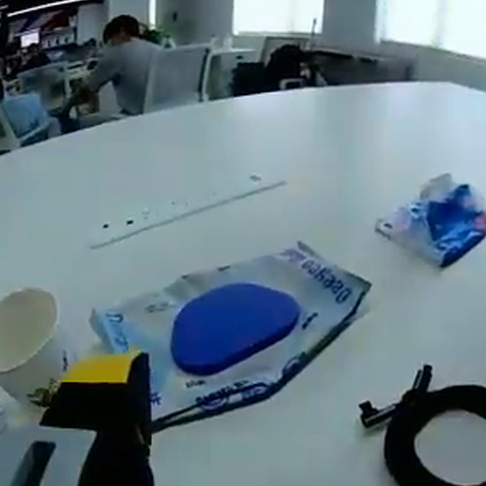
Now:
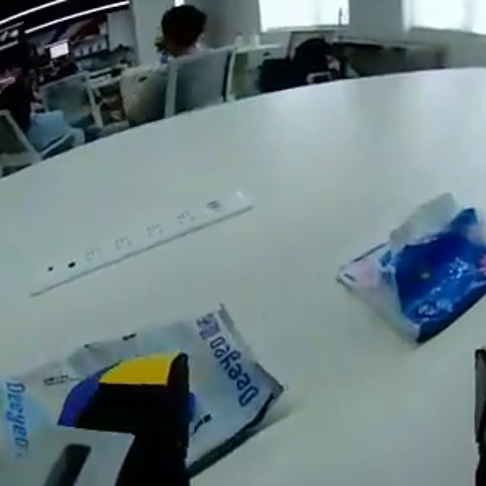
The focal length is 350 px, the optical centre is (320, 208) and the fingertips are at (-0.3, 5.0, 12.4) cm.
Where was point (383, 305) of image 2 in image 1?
[415, 243]
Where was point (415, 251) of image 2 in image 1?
[435, 206]
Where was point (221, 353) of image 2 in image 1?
[314, 270]
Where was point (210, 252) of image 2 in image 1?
[265, 211]
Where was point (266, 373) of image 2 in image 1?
[357, 277]
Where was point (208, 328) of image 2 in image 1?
[294, 257]
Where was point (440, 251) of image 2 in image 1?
[447, 211]
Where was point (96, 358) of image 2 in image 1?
[194, 287]
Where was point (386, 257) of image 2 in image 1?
[417, 207]
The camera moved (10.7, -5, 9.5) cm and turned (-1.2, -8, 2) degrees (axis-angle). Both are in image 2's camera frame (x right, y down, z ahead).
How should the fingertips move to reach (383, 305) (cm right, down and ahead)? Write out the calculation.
Match in image 1: (415, 243)
Lens distortion: small
Without the rotation = (415, 243) rotated by (1.2, 8, -2) degrees = (471, 233)
Parallax in x = 471 - 383 = 88 px
Pixels from centre = 471 - 320 = 151 px
Depth = (focal length * move right - pixels from centre * move ahead) / parallax = (350 * 10.7 - 151 * 9.5) / 88 = (3745 - 1434.5) / 88 = 2310.5 / 88 = 26.3 cm
Right of the camera ≈ 4.9 cm
Down from the camera ≈ 7.5 cm
Offset = (right, down, depth) - fingertips = (4.9, 7.5, 26.3) - (-0.3, 5.0, 12.4) = (5.2, 2.5, 13.9) cm
Would closing now pinch that exact spot? no
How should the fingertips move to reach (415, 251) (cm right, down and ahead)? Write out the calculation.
Match in image 1: (435, 206)
Lens distortion: small
Without the rotation = (435, 206) rotated by (1.2, 8, -2) degrees = (492, 193)
Parallax in x = 492 - 415 = 77 px
Pixels from centre = 492 - 320 = 172 px
Depth = (focal length * move right - pixels from centre * move ahead) / parallax = (350 * 10.7 - 172 * 9.5) / 77 = (3745 - 1634) / 77 = 2111 / 77 = 27.4 cm
Right of the camera ≈ 7.7 cm
Down from the camera ≈ 3.4 cm
Offset = (right, down, depth) - fingertips = (7.7, 3.4, 27.4) - (-0.3, 5.0, 12.4) = (8.0, -1.6, 15.0) cm
Would closing now pinch that exact spot? no
